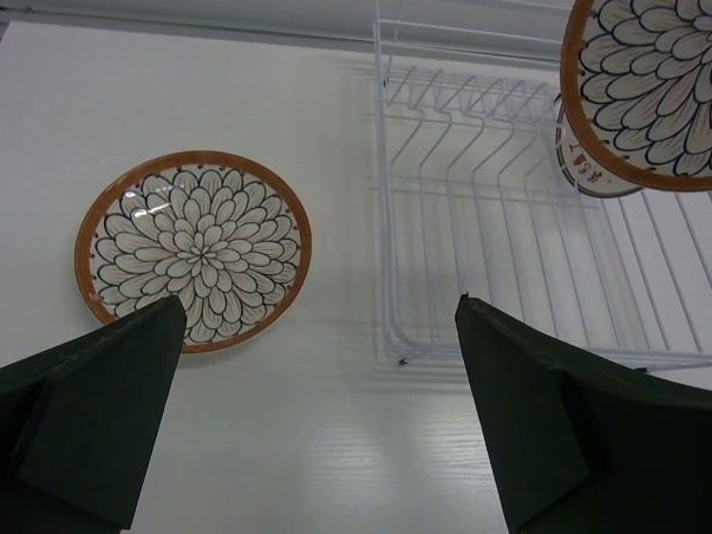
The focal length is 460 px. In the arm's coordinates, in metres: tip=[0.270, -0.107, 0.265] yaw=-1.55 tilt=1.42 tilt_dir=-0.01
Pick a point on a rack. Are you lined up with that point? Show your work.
Rack: at (484, 220)
Going straight down, the gripper lands at: (279, 442)
Error right in the image ≈ 0.211 m
Error up in the image ≈ 0.228 m
Image right, in the arm's axes = (cos(yaw), sin(yaw)) = (cos(-1.55), sin(-1.55)) = (0.021, -1.000)
Image up, in the arm's axes = (-sin(yaw), cos(yaw)) = (1.000, 0.021)
Move = error right * image right + error up * image up = 0.211 * (0.021, -1.000) + 0.228 * (1.000, 0.021) = (0.232, -0.206) m
Goal = tip + move = (0.270, -0.107) + (0.232, -0.206) = (0.502, -0.313) m
Distance to move = sqrt(0.232^2 + (-0.206)^2) = 0.310 m
Lined up (within 0.02 m)? 0.310 >= 0.02, so no
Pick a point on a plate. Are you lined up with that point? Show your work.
Plate: at (204, 227)
Going straight down, the gripper lands at: (279, 442)
Error right in the image ≈ -0.083 m
Error up in the image ≈ 0.192 m
Image right, in the arm's axes = (cos(yaw), sin(yaw)) = (cos(-1.55), sin(-1.55)) = (0.021, -1.000)
Image up, in the arm's axes = (-sin(yaw), cos(yaw)) = (1.000, 0.021)
Move = error right * image right + error up * image up = -0.083 * (0.021, -1.000) + 0.192 * (1.000, 0.021) = (0.190, 0.087) m
Goal = tip + move = (0.270, -0.107) + (0.190, 0.087) = (0.460, -0.020) m
Distance to move = sqrt(0.190^2 + 0.087^2) = 0.209 m
Lined up (within 0.02 m)? 0.209 >= 0.02, so no
